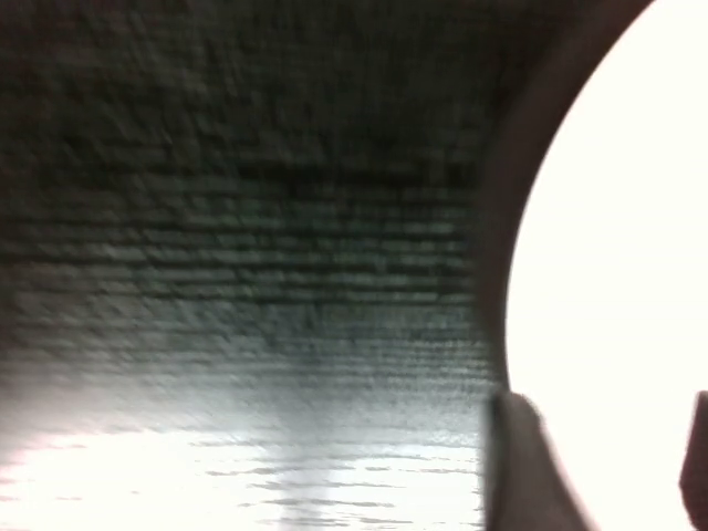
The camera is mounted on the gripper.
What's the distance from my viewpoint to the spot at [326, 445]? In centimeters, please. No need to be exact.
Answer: 19 cm.
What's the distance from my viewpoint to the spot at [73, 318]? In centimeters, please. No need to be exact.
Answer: 18 cm.
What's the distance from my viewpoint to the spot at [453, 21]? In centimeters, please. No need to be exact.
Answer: 17 cm.
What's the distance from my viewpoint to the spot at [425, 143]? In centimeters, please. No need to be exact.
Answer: 17 cm.
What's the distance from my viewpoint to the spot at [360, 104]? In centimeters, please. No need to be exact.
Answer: 17 cm.
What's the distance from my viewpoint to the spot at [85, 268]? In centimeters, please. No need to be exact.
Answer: 18 cm.
